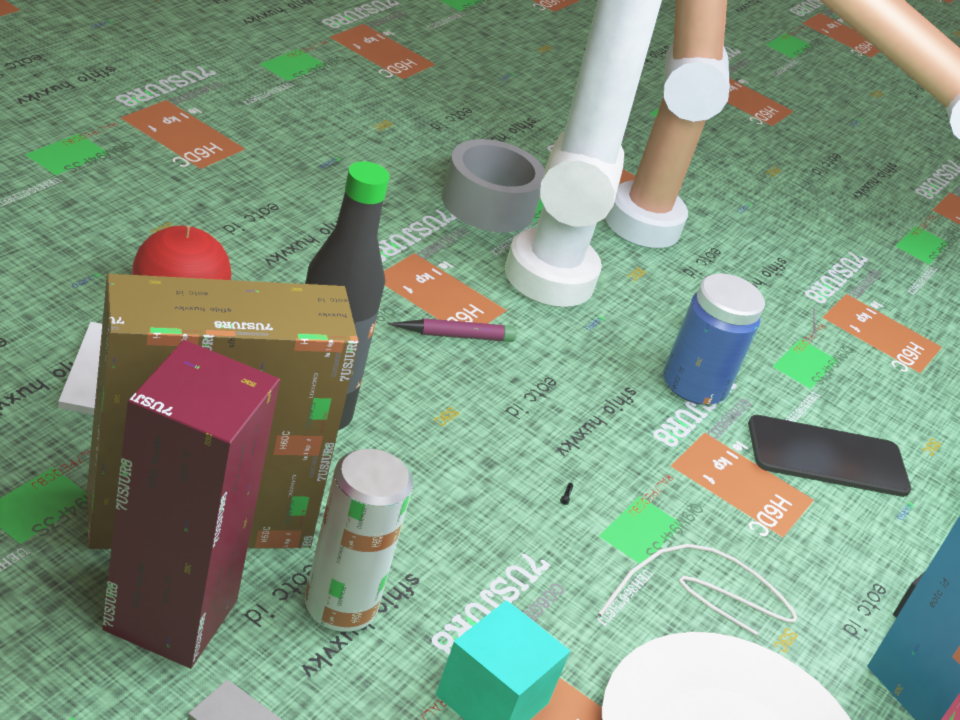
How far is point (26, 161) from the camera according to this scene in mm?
1376

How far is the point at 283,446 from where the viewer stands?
1.005 metres

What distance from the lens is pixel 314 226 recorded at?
1403mm

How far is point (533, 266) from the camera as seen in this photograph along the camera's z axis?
1.374 meters

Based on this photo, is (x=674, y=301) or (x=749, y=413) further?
(x=674, y=301)

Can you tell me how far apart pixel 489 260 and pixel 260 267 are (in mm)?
231

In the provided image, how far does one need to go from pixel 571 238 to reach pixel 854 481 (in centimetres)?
33.8

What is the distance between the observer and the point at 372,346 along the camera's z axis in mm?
1281

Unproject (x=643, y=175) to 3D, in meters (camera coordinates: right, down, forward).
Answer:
(0.167, -0.188, 1.488)

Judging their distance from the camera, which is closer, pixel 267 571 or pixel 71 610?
pixel 71 610

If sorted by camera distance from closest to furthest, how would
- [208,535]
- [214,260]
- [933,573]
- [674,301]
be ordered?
[208,535]
[933,573]
[214,260]
[674,301]

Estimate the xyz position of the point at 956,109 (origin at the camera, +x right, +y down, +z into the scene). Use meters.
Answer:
(0.451, -0.237, 1.380)

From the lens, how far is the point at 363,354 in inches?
45.11

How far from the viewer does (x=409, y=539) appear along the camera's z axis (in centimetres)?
111.0

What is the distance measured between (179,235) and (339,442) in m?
0.221

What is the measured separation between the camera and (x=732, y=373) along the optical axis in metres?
1.305

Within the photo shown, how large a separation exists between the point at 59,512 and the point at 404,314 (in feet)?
1.292

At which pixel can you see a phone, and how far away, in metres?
(828, 455), 1.299 metres
